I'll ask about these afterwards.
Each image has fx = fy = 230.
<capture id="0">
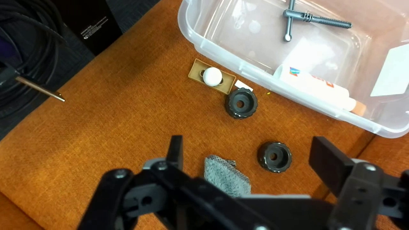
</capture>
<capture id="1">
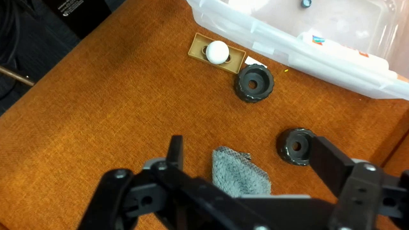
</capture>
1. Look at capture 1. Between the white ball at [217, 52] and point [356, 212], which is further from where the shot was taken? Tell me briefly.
It's the white ball at [217, 52].
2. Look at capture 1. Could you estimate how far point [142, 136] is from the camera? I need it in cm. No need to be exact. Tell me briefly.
The camera is 36 centimeters from point [142, 136].
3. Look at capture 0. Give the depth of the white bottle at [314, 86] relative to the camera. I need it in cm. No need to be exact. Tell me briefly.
It's roughly 42 centimeters from the lens.
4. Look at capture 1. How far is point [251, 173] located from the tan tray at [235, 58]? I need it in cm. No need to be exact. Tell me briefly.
18 centimeters or so.
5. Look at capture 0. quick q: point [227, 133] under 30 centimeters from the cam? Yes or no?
No
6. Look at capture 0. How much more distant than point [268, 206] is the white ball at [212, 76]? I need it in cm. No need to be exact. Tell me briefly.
That's about 34 centimeters.
